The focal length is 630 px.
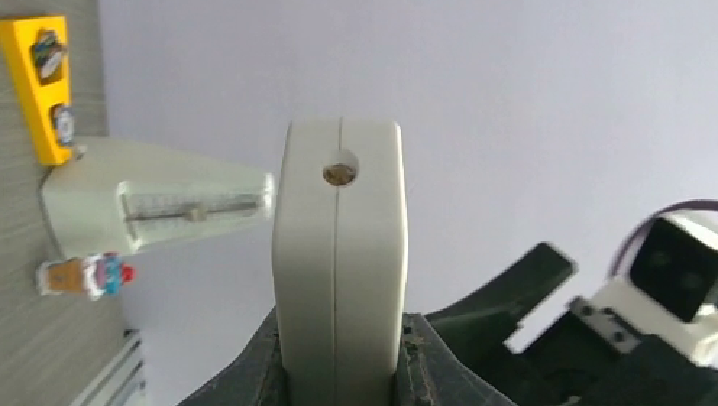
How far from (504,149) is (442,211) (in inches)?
4.38

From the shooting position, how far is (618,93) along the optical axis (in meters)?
0.798

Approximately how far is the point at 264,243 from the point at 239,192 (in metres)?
0.210

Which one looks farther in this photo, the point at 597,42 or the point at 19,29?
the point at 597,42

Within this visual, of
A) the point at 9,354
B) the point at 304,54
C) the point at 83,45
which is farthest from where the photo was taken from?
the point at 304,54

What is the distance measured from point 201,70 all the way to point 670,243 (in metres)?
0.613

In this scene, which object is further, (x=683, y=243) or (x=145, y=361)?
(x=145, y=361)

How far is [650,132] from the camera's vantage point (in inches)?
31.76

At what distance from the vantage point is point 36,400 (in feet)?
1.749

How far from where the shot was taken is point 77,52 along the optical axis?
65.4 cm

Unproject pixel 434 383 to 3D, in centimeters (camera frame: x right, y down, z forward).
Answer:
(1.2, 2.8, 9.4)

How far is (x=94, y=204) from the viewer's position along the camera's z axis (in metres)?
0.569

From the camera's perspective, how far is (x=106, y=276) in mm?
555

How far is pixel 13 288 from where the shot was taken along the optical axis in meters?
0.505

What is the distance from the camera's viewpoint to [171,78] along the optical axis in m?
0.768

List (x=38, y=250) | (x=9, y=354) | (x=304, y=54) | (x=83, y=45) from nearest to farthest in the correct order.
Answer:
(x=9, y=354) → (x=38, y=250) → (x=83, y=45) → (x=304, y=54)

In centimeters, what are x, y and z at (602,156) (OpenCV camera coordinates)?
(31.4, -5.9, 80.8)

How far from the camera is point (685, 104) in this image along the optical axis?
31.68 inches

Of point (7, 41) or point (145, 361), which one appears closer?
point (7, 41)

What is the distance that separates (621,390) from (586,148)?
0.586 meters

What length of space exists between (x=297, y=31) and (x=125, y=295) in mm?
403

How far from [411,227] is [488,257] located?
4.33 inches

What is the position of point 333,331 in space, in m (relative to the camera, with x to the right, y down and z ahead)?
(-0.004, 0.021, 0.100)
